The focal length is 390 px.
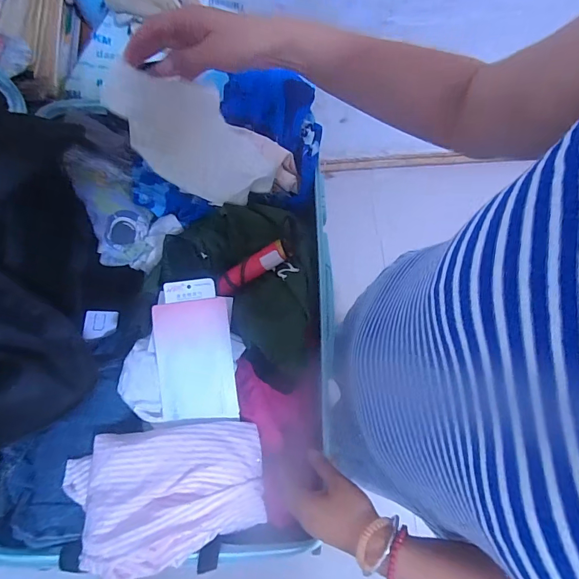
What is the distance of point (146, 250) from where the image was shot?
2.039ft

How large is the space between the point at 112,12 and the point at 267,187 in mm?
502

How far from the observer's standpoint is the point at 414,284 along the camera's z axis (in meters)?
0.526

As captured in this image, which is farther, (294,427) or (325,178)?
(325,178)

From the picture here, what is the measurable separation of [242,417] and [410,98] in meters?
0.437

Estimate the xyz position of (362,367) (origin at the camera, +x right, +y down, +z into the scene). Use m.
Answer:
(0.101, 0.109, 0.536)

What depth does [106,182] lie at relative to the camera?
0.624m

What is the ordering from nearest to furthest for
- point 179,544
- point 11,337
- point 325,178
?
point 179,544 < point 11,337 < point 325,178

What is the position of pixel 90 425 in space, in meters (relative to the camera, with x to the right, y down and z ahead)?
(-0.266, 0.182, 0.522)

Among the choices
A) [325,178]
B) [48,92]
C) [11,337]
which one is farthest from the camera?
[325,178]

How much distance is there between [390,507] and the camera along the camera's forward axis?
2.191 feet

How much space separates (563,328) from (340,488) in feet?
1.041

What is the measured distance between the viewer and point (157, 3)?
702 mm

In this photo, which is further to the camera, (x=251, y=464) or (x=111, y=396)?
(x=111, y=396)

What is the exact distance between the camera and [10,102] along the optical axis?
1.804ft

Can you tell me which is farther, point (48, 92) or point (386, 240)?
point (386, 240)

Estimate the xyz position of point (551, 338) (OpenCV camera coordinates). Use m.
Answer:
(0.121, 0.022, 0.176)

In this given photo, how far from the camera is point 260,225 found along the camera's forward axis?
0.547 m

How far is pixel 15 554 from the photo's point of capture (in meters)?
0.474

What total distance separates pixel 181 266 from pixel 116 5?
540 millimetres

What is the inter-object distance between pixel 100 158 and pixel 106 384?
0.354 metres

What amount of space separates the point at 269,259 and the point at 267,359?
13.9 cm

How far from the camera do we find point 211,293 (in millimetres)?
529
